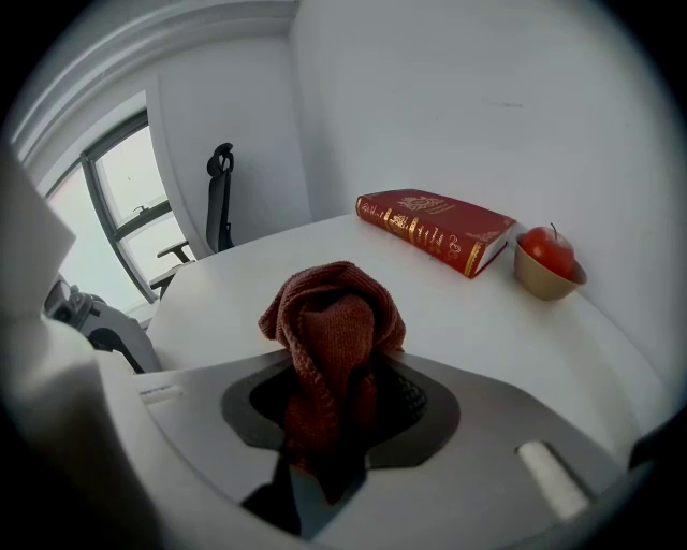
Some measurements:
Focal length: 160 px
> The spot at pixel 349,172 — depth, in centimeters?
65.4 cm
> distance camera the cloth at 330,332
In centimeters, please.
7.7 cm
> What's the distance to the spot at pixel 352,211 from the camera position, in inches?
29.9 in
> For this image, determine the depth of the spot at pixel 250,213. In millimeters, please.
1187 mm
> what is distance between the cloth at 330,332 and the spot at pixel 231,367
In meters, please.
0.051 m
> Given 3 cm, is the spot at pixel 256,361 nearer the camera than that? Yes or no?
no
